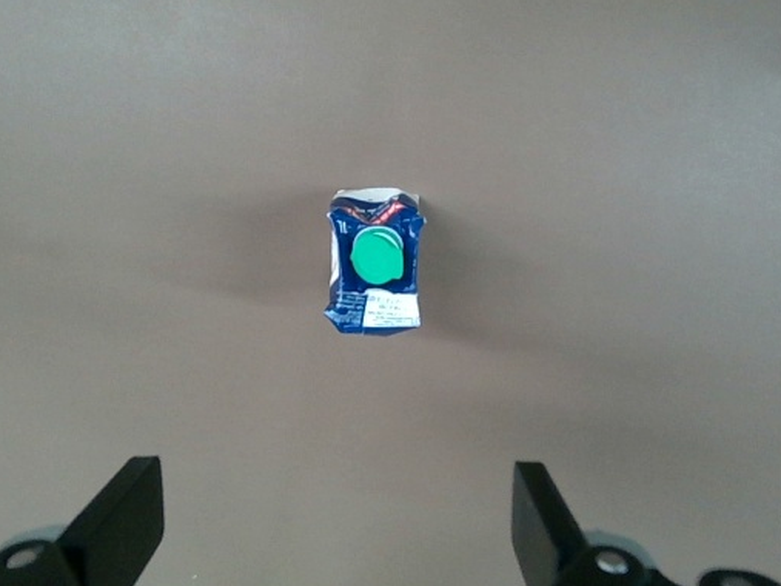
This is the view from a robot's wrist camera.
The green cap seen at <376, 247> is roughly 3.1 cm across.
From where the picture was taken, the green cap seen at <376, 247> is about 35.5 cm away.
